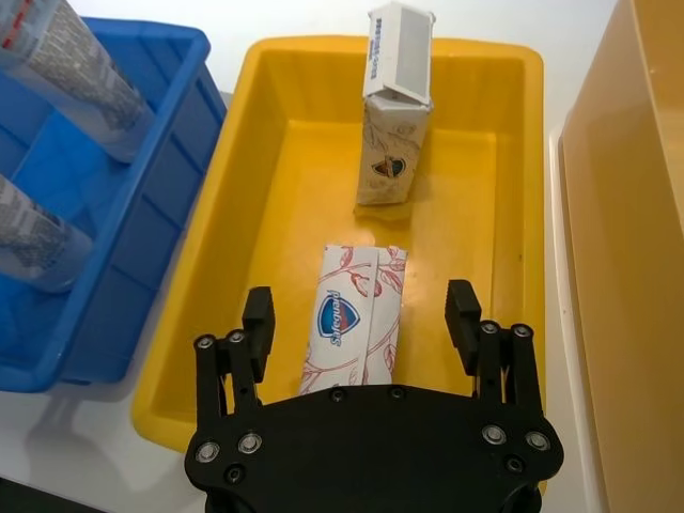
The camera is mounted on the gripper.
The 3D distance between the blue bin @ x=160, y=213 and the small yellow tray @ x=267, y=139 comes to 88mm.
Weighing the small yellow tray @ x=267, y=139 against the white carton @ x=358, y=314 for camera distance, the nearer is the white carton.
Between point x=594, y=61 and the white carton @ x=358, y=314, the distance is 199mm.
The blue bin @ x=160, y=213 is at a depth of 276mm.
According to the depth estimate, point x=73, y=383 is 254mm from the camera.
